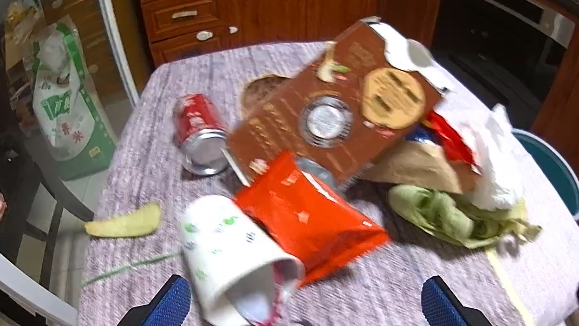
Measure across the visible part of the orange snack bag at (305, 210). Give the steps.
Physical size ~ 9.6 cm
Endpoints: (269, 163), (347, 264)
Apparent size = sqrt((347 - 269)**2 + (264 - 163)**2) = 128 px
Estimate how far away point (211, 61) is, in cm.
48.5
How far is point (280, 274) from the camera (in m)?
0.207
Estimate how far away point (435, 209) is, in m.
0.225
